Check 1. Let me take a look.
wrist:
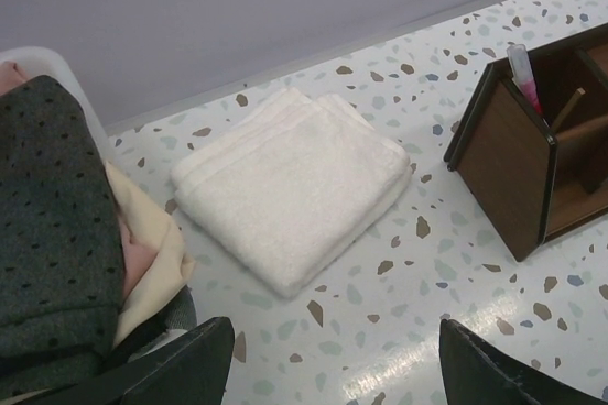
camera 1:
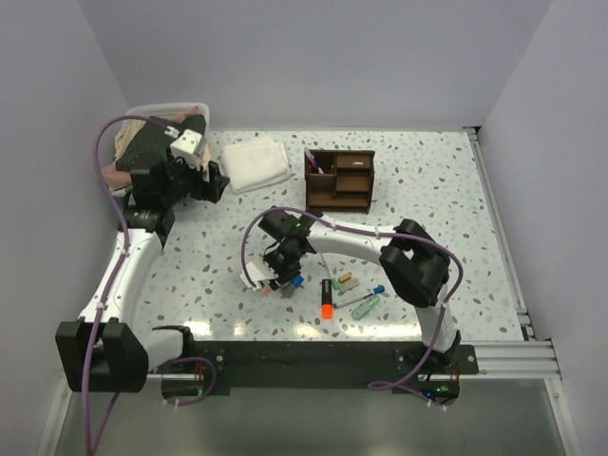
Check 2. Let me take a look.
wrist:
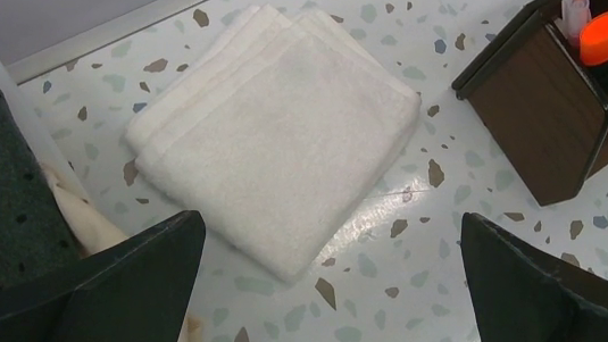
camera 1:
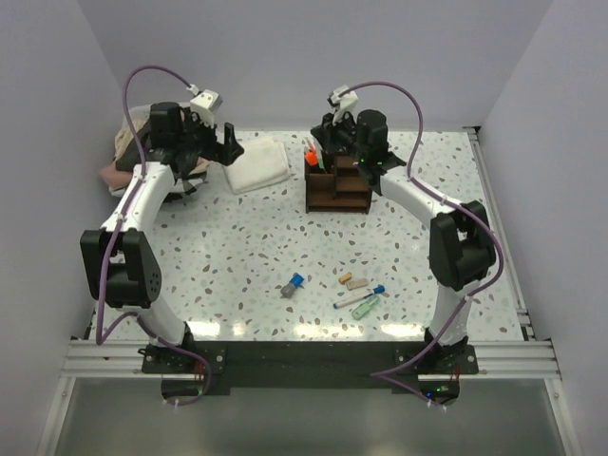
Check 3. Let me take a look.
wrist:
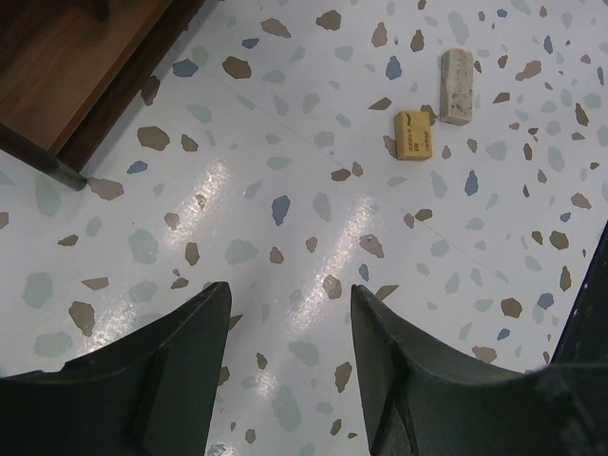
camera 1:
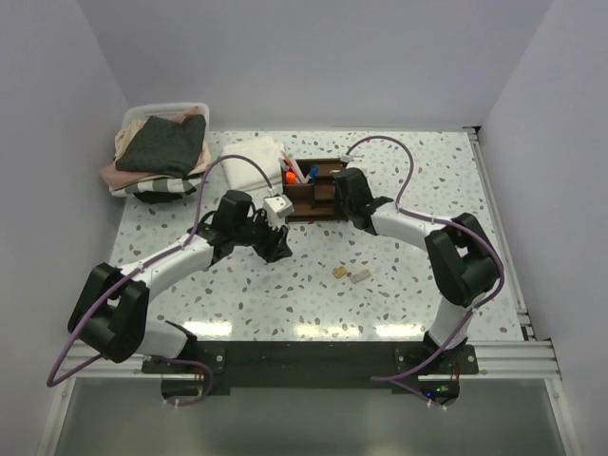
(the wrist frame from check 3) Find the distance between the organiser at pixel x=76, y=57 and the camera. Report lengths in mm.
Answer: about 175 mm
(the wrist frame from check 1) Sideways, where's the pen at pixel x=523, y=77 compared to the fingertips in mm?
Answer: right: 134 mm
